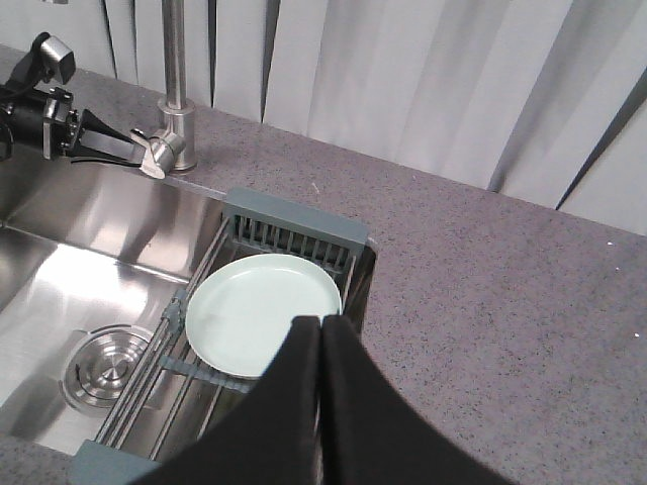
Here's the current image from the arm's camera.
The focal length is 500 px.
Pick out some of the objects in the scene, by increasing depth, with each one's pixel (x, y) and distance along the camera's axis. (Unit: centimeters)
1. gray dish rack: [169, 383], 56.2 cm
2. white plate: [240, 316], 60.5 cm
3. white curtain: [507, 97], 65.5 cm
4. stainless steel sink: [100, 266], 78.6 cm

